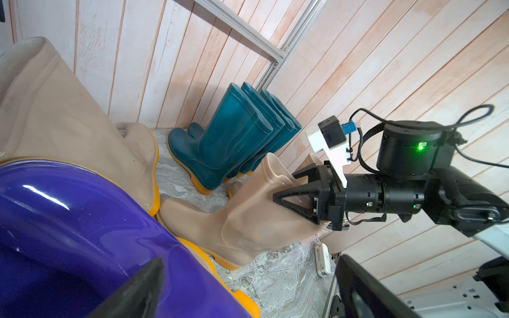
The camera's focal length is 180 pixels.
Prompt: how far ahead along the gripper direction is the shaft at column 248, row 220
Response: 17.2 cm more.

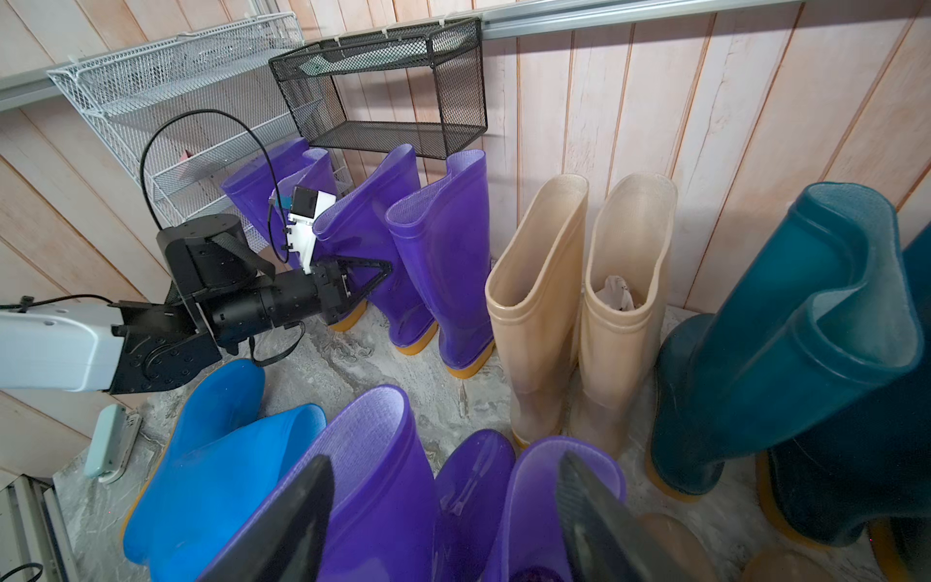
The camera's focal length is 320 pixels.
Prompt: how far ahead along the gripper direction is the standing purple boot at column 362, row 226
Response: 30.5 cm more.

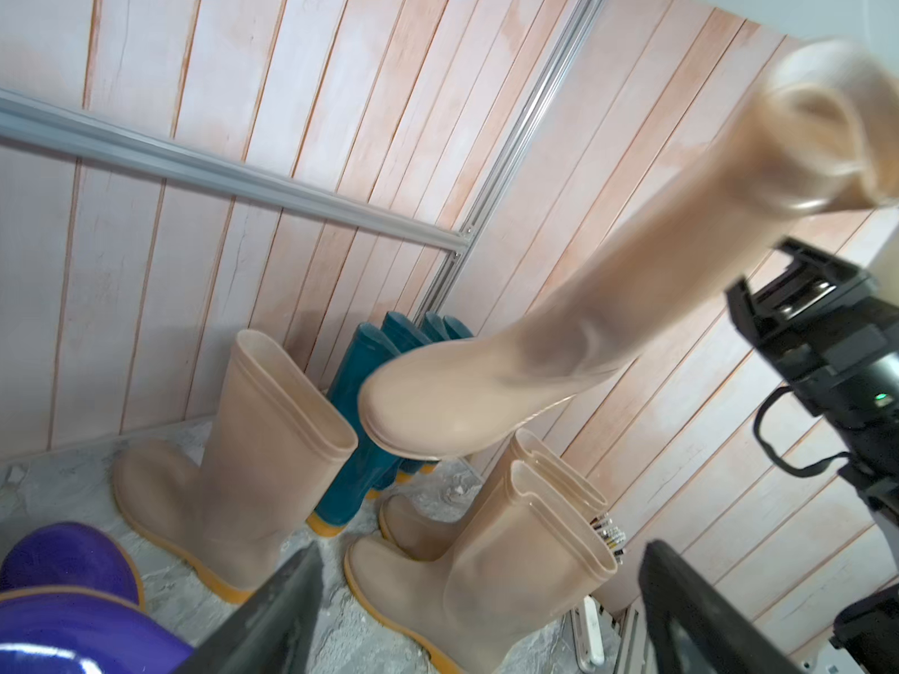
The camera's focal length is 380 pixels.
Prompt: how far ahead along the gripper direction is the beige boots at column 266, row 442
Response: 21.2 cm more.

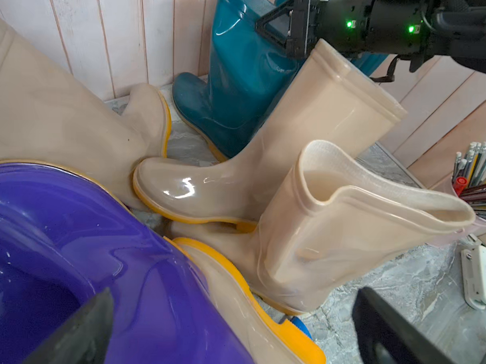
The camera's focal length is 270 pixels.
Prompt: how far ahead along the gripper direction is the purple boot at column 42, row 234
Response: 9.4 cm more.

